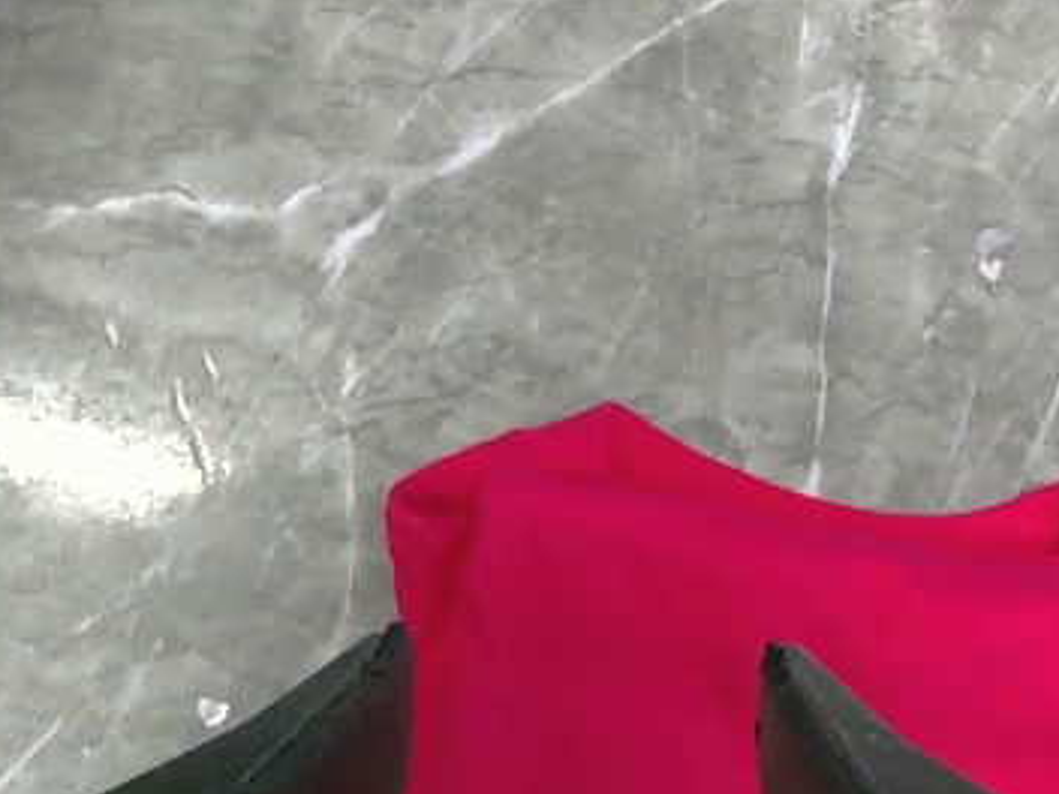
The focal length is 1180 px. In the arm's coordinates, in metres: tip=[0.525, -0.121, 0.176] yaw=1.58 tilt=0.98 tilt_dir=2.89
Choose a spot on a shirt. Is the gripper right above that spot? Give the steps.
Shirt: pixel (876, 654)
Going straight down, the gripper lands at: (389, 620)
Error right in the image ≈ 0.133 m
Error up in the image ≈ -0.008 m
Image right, in the arm's axes = (cos(yaw), sin(yaw)) = (cos(1.58), sin(1.58)) = (-0.009, 1.000)
Image up, in the arm's axes = (-sin(yaw), cos(yaw)) = (-1.000, -0.009)
Move = error right · image right + error up · image up = 0.133 · (-0.009, 1.000) + (-0.008) · (-1.000, -0.009) = (0.007, 0.133) m
New position = tip + move = (0.525, -0.121) + (0.007, 0.133) = (0.532, 0.012) m
Length of the move = √(0.007² + 0.133²) = 0.133 m
Lined up (within 0.02 m)? 0.133 ≥ 0.02, so no
